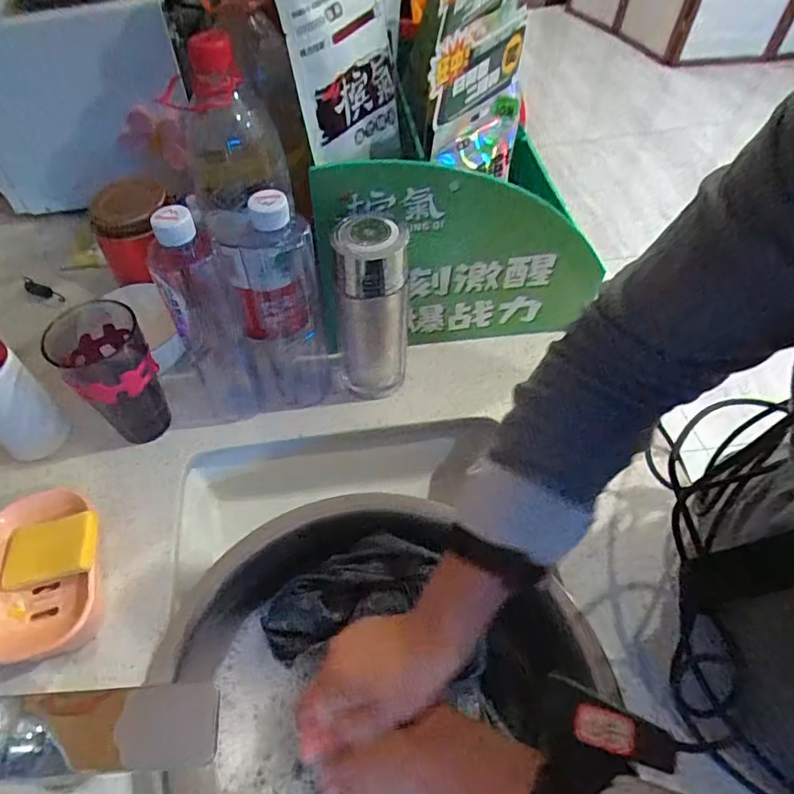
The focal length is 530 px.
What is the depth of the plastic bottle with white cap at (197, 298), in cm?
50.7
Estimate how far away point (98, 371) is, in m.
0.50
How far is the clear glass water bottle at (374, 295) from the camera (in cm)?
52.9
